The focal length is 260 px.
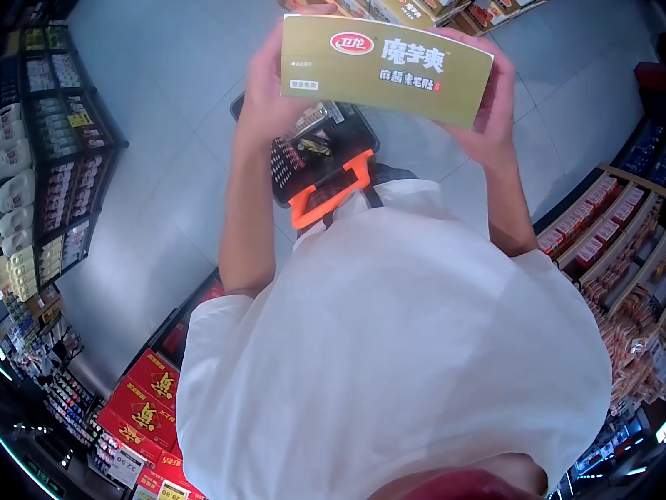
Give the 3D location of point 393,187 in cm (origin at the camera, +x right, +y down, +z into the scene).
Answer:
(12.4, -12.7, 51.2)

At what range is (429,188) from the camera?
1.666 feet

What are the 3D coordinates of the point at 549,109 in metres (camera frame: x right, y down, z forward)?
(1.391, -0.871, 1.009)

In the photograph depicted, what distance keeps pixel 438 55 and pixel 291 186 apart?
0.853 meters

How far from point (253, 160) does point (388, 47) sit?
0.178 metres

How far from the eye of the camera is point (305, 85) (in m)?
0.141

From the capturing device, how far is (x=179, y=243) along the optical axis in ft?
5.187

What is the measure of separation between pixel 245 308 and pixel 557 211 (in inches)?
80.50

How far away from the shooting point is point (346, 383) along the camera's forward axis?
0.181 metres

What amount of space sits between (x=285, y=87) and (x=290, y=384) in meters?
0.221

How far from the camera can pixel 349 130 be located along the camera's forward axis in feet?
3.743

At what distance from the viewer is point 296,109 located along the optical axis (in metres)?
0.202

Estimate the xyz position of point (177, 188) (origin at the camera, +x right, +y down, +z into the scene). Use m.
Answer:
(-1.004, -0.381, 1.405)

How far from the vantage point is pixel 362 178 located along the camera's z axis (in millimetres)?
595

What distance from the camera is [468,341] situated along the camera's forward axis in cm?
17.6

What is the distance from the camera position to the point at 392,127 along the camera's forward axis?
3.925 feet

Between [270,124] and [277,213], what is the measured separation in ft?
1.946
